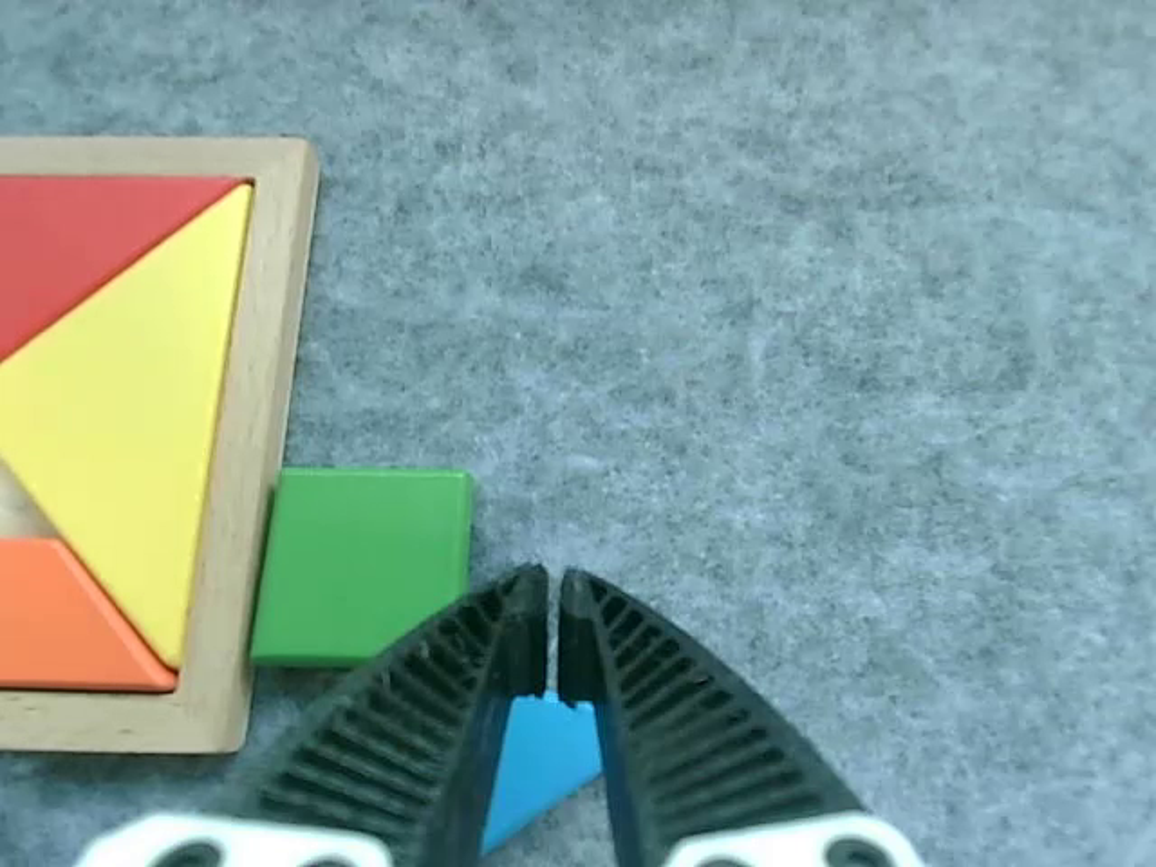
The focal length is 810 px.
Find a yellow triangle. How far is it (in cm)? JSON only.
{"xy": [111, 398], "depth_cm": 15.2}
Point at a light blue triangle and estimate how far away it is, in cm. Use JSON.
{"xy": [551, 757], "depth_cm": 13.5}
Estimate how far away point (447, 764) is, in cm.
8.6
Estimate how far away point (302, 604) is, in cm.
14.2
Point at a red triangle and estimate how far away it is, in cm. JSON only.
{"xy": [78, 230], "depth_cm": 16.3}
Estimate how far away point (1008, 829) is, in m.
0.139
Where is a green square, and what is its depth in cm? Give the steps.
Position in the image: (367, 551)
Opposite edges: (264, 566), (466, 569)
Span in the image = √((466 − 264)² + (569 − 566)²) = 202 px
Actual span ≈ 3.6 cm
Distance = focal length × actual span ÷ span in the image = 810 × 3.6 ÷ 202 = 14.4 cm
